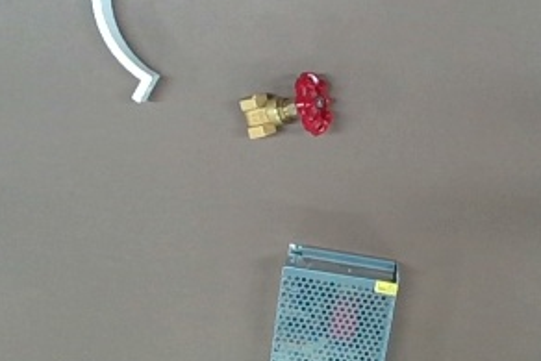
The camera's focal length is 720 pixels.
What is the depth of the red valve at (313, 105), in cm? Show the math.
Real size ≈ 5.2 cm
Endpoints: (309, 72), (317, 136)
Size in pixels = √((317 - 309)² + (136 - 72)²) = 64 px
Distance from the camera = focal length · real size / size in pixels = 720 · 5.2 / 64 = 58.5 cm
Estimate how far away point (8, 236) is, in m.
0.650
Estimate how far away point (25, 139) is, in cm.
63.2
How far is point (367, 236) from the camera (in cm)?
63.7
